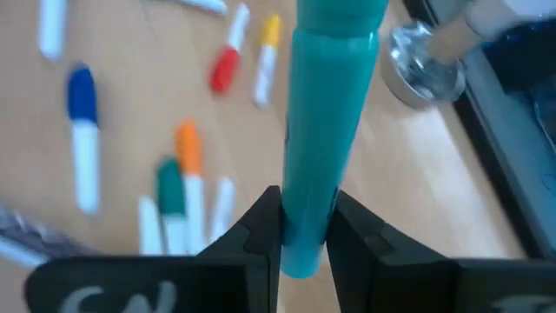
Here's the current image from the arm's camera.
Question: If a grayscale depth render shows close things white and distant things black, which would be blacker, the teal marker at (334, 42) or the blue-capped marker at (82, 96)?
1: the teal marker 2: the blue-capped marker
Answer: 2: the blue-capped marker

Question: Drawing a vertical divider line midway between the teal marker at (334, 42) and the blue-capped marker at (82, 96), which side of it is the blue-capped marker at (82, 96) on, right or left?
1: left 2: right
Answer: 1: left

Question: Taking error as where the robot ended minus where it should be, in image x increasing rightward: if it should be at the orange marker at (188, 143) but ended at the yellow marker at (273, 25), is the error negative or positive?
1: negative 2: positive
Answer: 2: positive

Question: Assuming they are the same real size, which would fill less of this camera's frame, the blue-capped marker at (82, 96) or the yellow marker at (273, 25)?
1: the yellow marker 2: the blue-capped marker
Answer: 1: the yellow marker

Question: Tap the orange marker at (188, 143) on its side farthest from the blue-capped marker at (82, 96). Does it scoot left or right as the camera sees it?
1: right 2: left
Answer: 2: left

Question: If this image were displayed mirrored, would the green-capped Expo marker at (168, 174) show up on the right or left half?
1: left 2: right
Answer: 2: right

